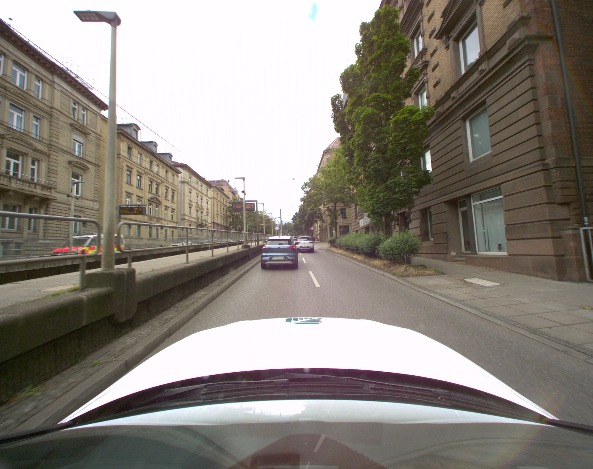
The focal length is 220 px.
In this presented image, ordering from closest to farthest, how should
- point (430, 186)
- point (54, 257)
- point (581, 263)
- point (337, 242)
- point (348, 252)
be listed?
point (54, 257), point (581, 263), point (430, 186), point (348, 252), point (337, 242)

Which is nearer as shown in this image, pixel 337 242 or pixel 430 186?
pixel 430 186

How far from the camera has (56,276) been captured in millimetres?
4152

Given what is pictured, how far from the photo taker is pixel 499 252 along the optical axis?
809cm

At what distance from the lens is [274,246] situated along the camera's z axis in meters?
9.68

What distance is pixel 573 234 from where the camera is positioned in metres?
6.00

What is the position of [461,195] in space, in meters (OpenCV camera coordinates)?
(6.85, -1.59, 9.45)

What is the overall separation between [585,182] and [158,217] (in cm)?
4266

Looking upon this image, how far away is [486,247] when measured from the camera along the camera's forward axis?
906cm

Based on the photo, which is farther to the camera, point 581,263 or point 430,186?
point 430,186

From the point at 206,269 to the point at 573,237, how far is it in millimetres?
10026

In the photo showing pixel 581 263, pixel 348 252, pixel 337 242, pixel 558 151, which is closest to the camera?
pixel 581 263

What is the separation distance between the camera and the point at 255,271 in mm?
9663

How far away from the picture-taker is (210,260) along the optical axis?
6519mm

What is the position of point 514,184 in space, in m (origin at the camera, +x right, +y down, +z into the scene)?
(6.91, -1.54, 7.16)

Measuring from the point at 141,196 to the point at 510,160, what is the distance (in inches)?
1517

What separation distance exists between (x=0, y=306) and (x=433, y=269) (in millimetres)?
9785

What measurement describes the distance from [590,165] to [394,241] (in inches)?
221

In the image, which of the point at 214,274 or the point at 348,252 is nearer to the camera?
the point at 214,274

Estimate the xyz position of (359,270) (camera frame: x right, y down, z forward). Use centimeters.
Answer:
(262, 165, 989)

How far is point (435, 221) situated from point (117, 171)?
12250 mm

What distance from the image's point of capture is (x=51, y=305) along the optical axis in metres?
2.20

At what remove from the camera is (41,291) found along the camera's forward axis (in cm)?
284
